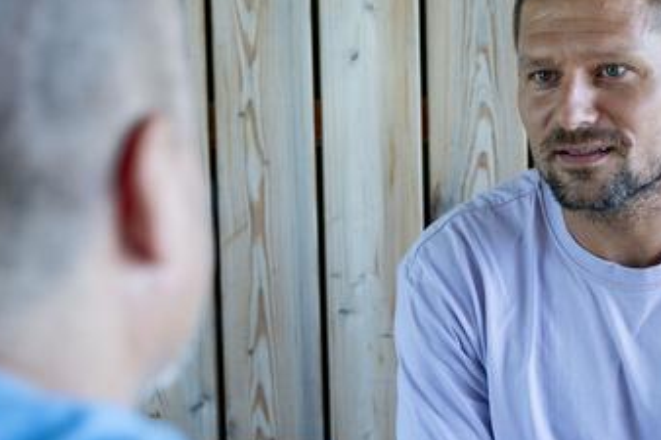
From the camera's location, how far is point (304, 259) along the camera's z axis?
237cm

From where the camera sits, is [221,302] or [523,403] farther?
[221,302]

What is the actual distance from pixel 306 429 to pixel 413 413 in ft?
1.82

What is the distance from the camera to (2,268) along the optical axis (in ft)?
1.93

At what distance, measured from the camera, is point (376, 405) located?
2383 millimetres

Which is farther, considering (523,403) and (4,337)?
(523,403)

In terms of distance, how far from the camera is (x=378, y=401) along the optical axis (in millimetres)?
2384

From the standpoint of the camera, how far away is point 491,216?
195 centimetres

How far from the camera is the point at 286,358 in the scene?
238 cm

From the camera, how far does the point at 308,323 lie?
238 centimetres

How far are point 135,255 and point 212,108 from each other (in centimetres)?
172

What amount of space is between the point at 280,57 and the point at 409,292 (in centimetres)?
61

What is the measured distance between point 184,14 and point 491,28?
1.87ft

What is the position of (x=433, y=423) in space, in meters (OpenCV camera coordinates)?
(0.15, 0.30, 1.84)

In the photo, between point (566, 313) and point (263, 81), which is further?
point (263, 81)

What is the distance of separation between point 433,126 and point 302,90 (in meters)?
0.25

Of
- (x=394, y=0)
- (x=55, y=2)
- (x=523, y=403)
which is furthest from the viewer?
(x=394, y=0)

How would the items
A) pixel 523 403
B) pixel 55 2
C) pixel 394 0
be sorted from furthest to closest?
pixel 394 0 > pixel 523 403 > pixel 55 2

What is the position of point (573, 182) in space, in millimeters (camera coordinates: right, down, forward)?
(361, -55, 1880)

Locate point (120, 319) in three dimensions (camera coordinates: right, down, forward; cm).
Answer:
(-11, 5, 65)

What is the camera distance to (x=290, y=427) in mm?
2393

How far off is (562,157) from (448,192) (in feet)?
1.56

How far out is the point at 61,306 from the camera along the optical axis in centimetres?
62
